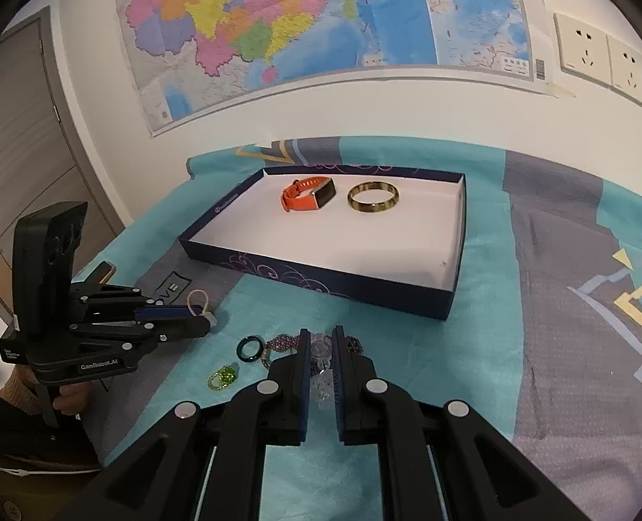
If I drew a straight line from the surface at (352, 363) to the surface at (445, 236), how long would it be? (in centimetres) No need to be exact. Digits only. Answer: 19
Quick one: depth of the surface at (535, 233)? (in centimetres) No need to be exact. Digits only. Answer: 21
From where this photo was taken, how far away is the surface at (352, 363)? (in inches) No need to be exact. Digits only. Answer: 4
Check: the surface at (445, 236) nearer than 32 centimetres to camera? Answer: yep
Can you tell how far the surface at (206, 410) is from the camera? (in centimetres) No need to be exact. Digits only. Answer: 7
